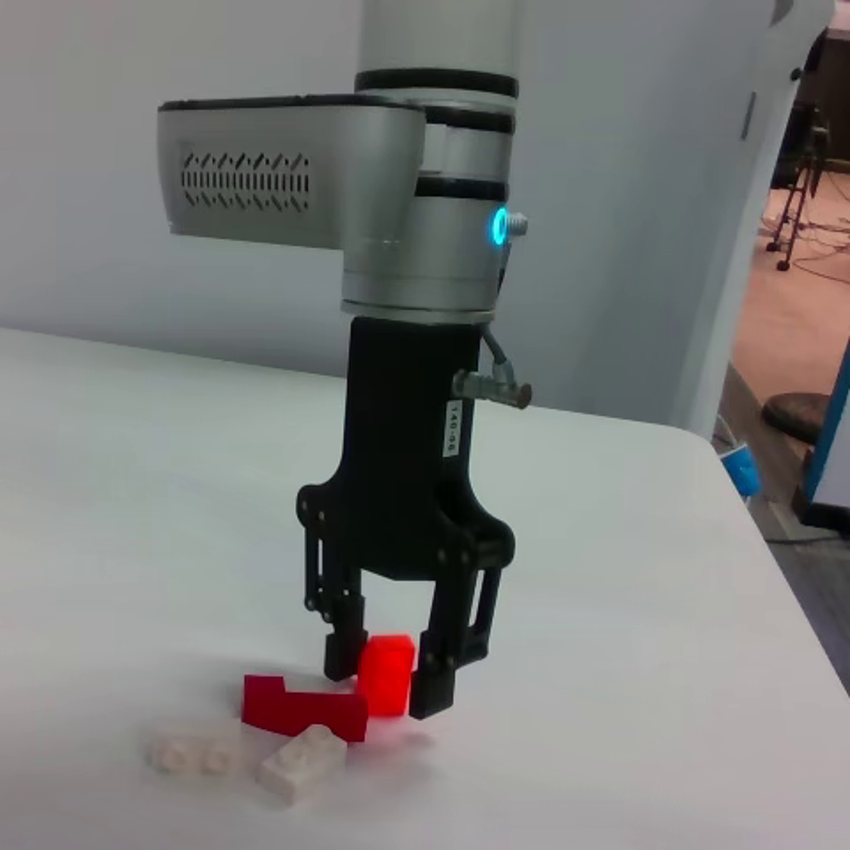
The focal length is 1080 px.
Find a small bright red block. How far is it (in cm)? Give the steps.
Pixel: (386, 673)
Edge pixels: (386, 634), (386, 718)
Size in the image = 718 - 634 = 84 px
Actual size: about 3.4 cm
Distance from the camera = focal length * actual size / size in the image = 1080 * 3.4 / 84 = 43.7 cm
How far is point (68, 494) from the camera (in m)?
0.580
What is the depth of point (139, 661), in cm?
44.5
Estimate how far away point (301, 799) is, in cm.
37.7
